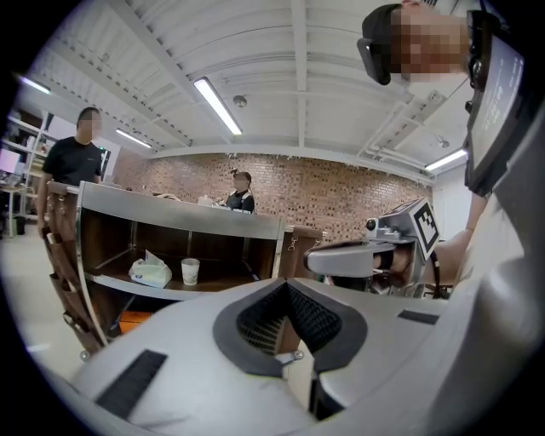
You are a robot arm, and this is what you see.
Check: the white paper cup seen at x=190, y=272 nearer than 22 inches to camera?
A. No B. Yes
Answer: B
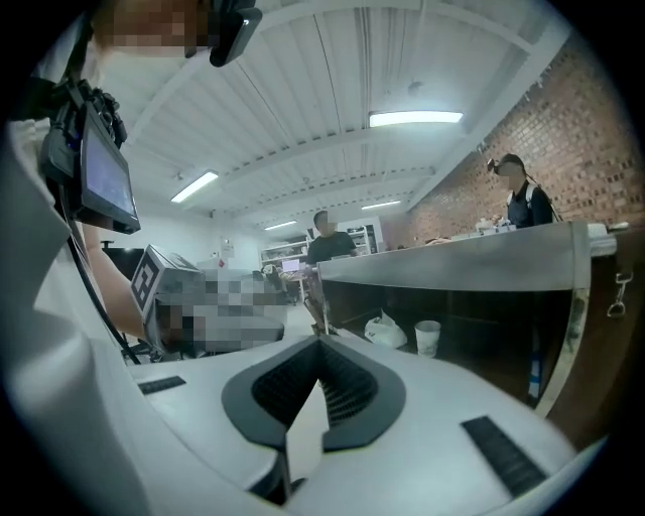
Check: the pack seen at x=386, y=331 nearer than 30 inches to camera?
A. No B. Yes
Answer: B
